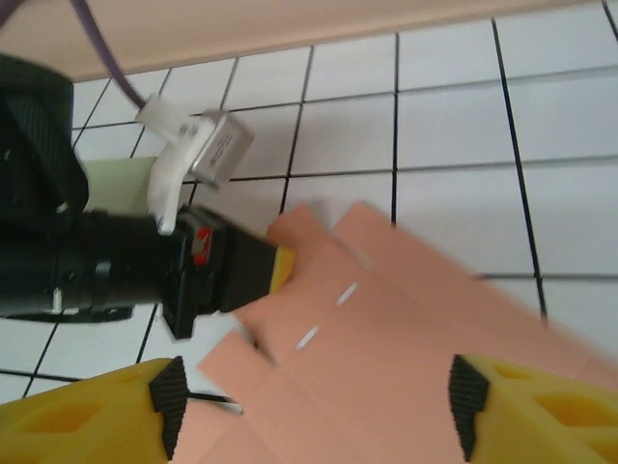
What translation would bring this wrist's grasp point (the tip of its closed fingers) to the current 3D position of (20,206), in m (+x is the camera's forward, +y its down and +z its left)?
(0.072, -0.047, 0.128)

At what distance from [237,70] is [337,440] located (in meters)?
0.42

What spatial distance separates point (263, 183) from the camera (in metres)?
0.37

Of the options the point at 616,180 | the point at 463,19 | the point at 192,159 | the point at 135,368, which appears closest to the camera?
the point at 135,368

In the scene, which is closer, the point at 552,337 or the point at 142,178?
the point at 552,337

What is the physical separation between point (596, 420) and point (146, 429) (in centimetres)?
8.1

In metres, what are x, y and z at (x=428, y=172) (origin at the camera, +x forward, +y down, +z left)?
(0.327, -0.055, -0.103)

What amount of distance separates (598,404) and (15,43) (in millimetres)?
763

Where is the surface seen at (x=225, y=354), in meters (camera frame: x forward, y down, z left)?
(0.291, 0.090, 0.064)

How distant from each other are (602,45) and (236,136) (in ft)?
1.17

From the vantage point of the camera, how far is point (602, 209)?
275 millimetres

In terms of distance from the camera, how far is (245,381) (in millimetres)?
277

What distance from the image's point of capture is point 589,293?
249 millimetres

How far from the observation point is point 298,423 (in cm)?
25.4

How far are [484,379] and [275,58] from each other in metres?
0.47

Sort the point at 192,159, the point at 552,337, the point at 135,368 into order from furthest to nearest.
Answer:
the point at 552,337, the point at 192,159, the point at 135,368

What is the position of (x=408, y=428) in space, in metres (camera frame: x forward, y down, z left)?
(0.237, 0.120, -0.063)

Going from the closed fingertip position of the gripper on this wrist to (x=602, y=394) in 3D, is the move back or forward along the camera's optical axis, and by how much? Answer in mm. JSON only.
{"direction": "back", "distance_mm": 25}

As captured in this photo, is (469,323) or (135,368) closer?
(135,368)

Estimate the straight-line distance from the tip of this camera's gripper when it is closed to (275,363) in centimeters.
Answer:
19.6

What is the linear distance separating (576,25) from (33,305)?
1.634 feet

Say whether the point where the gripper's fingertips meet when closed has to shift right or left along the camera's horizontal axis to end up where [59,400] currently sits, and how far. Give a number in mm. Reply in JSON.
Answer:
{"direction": "left", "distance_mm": 48}

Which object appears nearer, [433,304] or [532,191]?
[433,304]

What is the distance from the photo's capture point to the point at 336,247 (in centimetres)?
31.3

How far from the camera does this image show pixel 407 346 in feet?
0.86

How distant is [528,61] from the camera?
36.2 centimetres

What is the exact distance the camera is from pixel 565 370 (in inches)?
9.09
